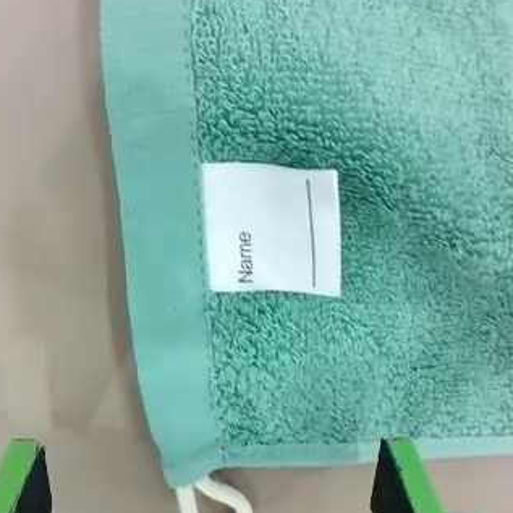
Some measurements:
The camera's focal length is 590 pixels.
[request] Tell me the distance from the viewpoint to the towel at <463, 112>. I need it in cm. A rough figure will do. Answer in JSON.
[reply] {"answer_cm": 12}
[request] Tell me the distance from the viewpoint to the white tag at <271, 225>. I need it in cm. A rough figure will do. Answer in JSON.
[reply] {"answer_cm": 13}
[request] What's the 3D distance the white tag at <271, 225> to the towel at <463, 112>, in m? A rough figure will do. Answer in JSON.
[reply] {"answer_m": 0.05}
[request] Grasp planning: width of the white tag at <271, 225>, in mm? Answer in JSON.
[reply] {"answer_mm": 32}
